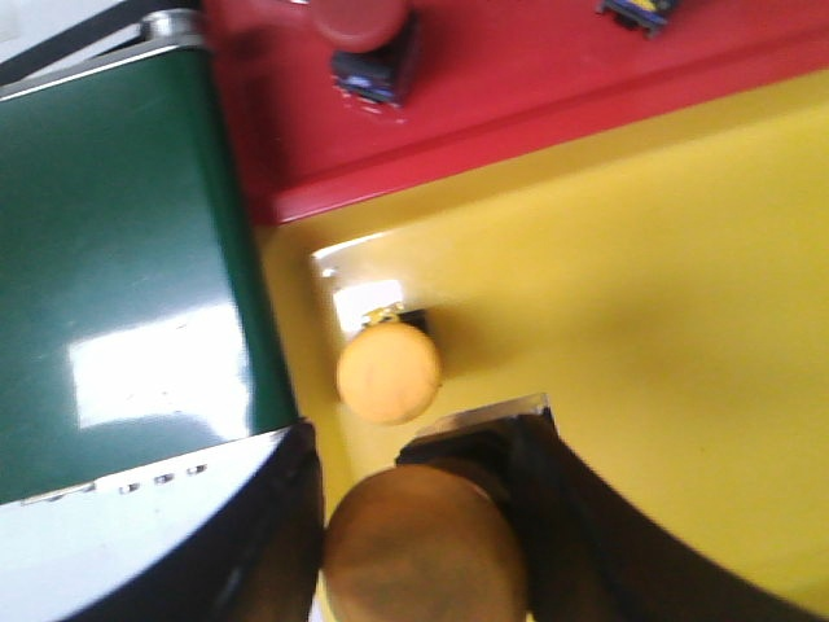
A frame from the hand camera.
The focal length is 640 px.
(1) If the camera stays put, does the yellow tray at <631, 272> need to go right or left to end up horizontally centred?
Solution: Left
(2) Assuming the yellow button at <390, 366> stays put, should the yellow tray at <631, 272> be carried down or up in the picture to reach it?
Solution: Down
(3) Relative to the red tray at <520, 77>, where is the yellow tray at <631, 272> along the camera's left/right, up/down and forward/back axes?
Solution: Right by 5.2 cm, down by 9.1 cm, back by 0.1 cm
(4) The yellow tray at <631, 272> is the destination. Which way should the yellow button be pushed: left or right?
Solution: Right
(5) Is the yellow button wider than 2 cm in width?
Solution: Yes
